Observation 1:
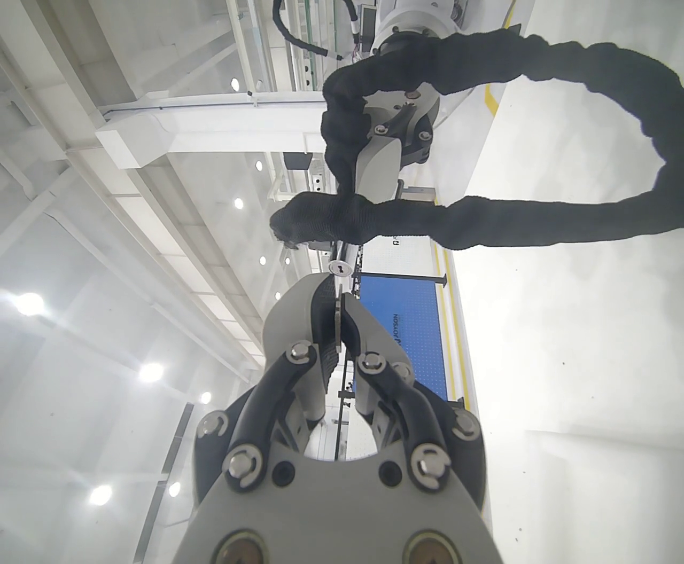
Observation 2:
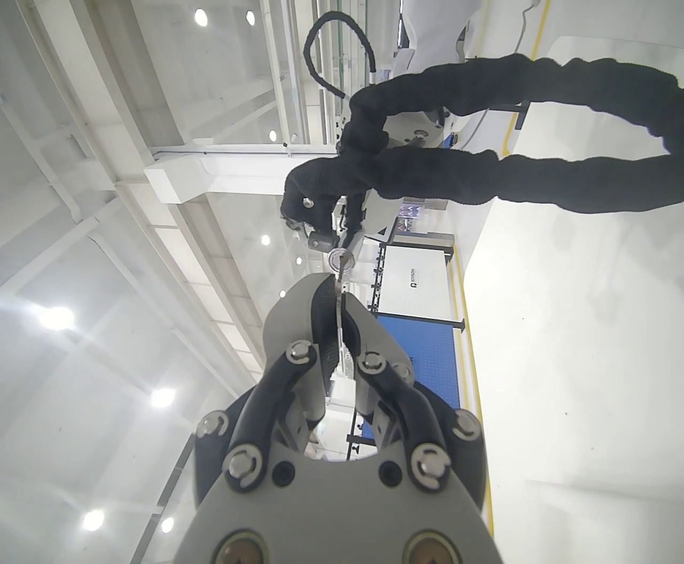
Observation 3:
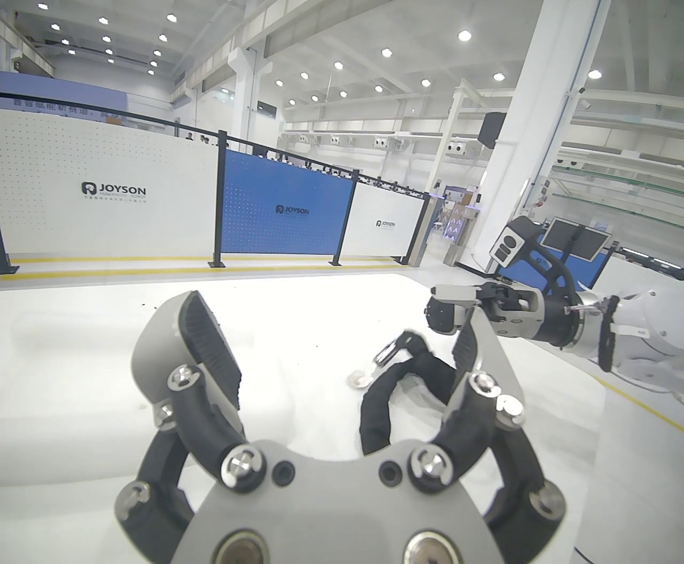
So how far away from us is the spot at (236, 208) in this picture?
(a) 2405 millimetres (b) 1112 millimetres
a
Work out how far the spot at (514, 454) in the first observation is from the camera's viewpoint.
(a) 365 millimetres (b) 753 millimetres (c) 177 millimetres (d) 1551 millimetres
a
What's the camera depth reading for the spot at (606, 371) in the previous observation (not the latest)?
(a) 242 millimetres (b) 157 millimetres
a
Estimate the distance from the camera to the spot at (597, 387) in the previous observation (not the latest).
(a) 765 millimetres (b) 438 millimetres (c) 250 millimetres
c
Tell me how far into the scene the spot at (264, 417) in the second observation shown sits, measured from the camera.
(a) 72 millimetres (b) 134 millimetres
a
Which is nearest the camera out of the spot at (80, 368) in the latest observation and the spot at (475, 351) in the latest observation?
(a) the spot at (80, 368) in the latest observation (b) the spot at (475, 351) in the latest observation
b
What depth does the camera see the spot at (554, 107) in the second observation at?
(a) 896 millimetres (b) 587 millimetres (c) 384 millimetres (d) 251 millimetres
c
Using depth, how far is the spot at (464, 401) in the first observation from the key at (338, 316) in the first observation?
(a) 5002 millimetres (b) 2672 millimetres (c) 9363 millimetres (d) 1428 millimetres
b
